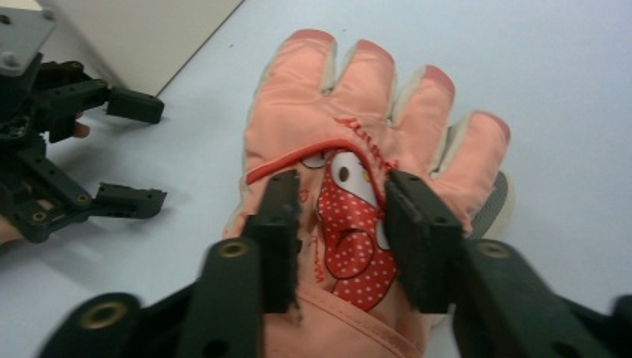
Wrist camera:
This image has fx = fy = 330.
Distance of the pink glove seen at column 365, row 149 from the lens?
4.7 in.
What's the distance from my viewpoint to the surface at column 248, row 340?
1.9 in.
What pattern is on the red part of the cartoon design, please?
White polka dots
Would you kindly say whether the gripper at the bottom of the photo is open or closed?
It is open
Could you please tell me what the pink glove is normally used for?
It is worn to cover and protect a hand.
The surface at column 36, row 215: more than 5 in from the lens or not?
Yes.
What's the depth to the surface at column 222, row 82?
11.6 in.
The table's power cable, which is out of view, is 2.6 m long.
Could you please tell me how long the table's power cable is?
2.6 m
